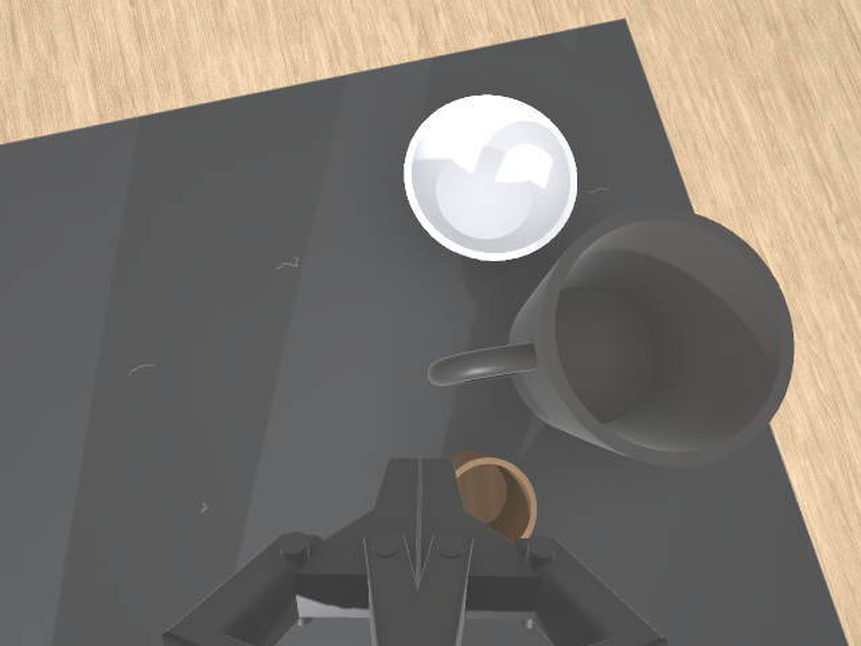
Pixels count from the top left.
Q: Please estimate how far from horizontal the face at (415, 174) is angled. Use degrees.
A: 61°
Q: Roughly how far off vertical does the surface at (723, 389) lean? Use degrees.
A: 4°
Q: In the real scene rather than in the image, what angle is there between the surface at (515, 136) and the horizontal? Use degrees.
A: 50°
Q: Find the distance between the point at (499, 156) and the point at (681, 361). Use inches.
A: 5 inches
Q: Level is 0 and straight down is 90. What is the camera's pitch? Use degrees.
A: 80°
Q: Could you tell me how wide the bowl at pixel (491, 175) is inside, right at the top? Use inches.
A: 3 inches
